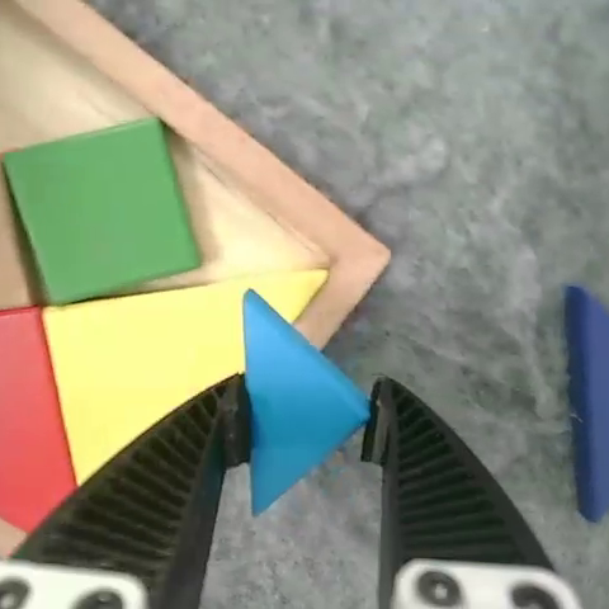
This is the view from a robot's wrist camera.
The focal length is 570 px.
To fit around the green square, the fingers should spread 0.036 metres.
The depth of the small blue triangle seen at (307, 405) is 0.120 metres.
